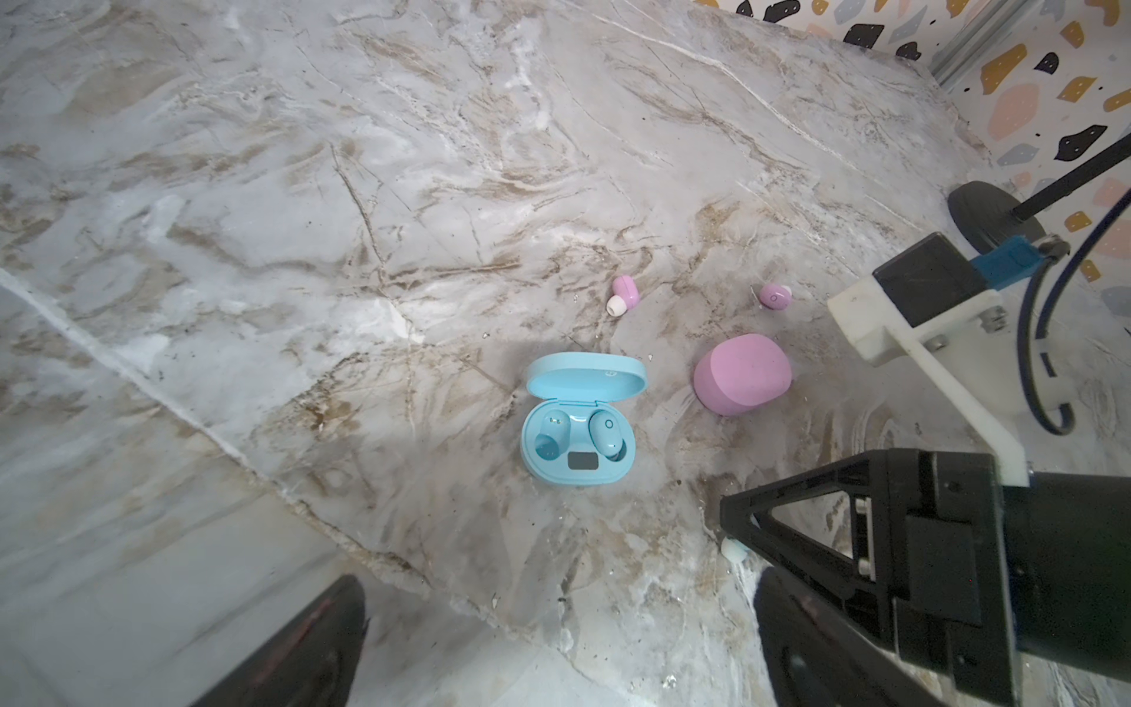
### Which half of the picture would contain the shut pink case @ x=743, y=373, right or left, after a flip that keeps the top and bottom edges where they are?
left

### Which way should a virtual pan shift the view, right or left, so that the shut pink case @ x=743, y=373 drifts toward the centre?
right

